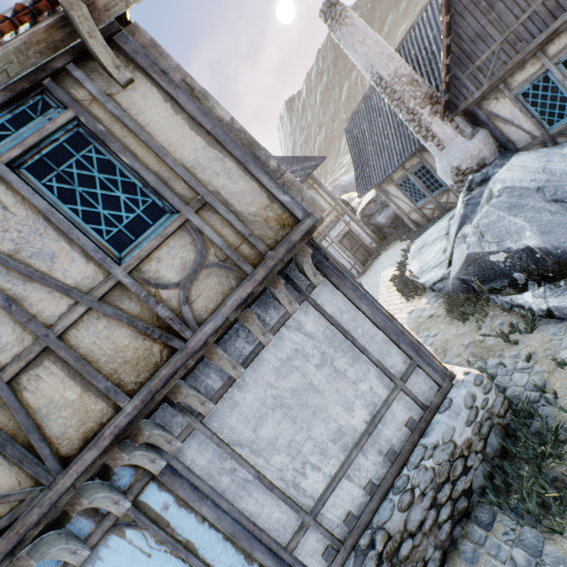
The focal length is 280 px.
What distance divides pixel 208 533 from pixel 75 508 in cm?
139

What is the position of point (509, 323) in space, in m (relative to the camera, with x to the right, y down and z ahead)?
(4.16, 0.74, 5.21)

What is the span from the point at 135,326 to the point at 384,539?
12.3 feet

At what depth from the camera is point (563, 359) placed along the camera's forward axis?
4.14 m

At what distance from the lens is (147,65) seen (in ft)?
9.86

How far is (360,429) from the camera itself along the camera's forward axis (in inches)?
144

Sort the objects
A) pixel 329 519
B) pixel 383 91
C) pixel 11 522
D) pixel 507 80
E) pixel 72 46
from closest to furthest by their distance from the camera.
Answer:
pixel 11 522, pixel 72 46, pixel 329 519, pixel 507 80, pixel 383 91

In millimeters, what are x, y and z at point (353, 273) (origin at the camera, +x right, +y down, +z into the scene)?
(3847, -556, 15484)

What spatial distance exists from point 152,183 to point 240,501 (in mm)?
3608

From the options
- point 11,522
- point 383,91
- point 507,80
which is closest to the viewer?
point 11,522

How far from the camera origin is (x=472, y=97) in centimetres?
772

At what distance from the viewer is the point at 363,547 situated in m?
3.34

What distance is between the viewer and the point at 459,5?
666 cm

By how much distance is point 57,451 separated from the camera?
2.42 meters

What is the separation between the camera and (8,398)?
236 cm

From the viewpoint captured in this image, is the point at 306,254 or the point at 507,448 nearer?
the point at 306,254

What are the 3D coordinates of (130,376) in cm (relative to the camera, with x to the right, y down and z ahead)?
(-141, 86, 262)

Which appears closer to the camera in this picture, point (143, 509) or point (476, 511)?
point (143, 509)

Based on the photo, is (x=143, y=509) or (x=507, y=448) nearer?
(x=143, y=509)

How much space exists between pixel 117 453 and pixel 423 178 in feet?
41.4

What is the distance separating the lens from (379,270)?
13.7 meters

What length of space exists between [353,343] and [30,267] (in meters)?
3.55

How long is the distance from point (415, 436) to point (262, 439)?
2048 mm
